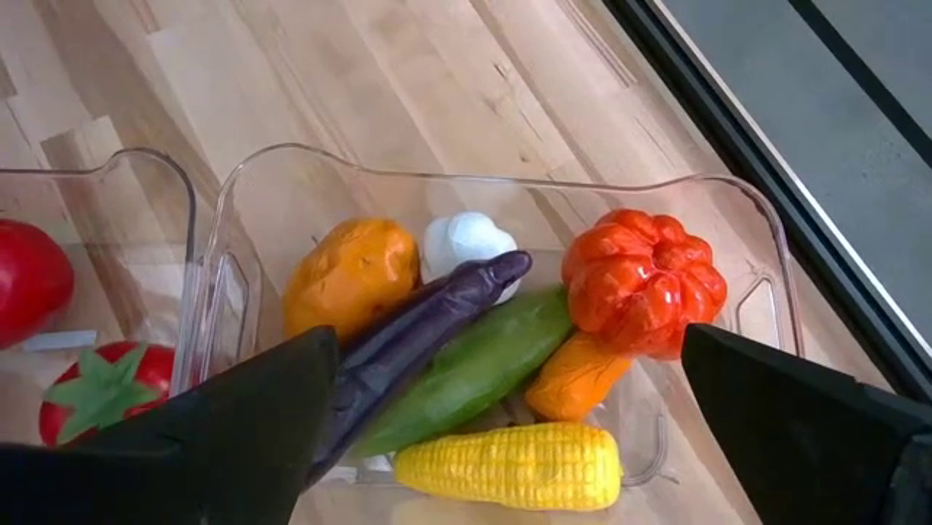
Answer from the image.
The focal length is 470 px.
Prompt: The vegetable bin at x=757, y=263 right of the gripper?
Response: Yep.

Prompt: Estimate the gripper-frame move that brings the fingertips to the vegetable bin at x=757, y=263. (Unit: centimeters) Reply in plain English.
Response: The TCP reaches the vegetable bin at x=757, y=263 after a tool-frame translation of 18.8 centimeters to the right, 5.9 centimeters down and 21.4 centimeters forward.

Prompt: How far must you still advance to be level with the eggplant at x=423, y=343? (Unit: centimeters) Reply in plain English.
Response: Along the tool axis, the eggplant at x=423, y=343 sits beyond the tool tip by 10.0 centimeters.

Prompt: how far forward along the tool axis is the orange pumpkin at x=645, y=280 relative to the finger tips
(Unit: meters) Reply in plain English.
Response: Looking down the gripper's axis, the fingertips are behind the orange pumpkin at x=645, y=280 by 0.113 meters.

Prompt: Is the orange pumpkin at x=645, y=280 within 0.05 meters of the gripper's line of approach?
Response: Nope.

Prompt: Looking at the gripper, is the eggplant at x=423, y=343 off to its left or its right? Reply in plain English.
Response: Relative to my fingers, the eggplant at x=423, y=343 is on my left.

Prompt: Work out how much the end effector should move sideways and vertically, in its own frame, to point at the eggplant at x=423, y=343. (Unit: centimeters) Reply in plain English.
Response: Aligning the claw with the eggplant at x=423, y=343 in gripper coordinates takes 3.5 centimeters to the left and 5.7 centimeters down.

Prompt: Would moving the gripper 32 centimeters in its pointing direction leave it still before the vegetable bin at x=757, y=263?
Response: Nope.

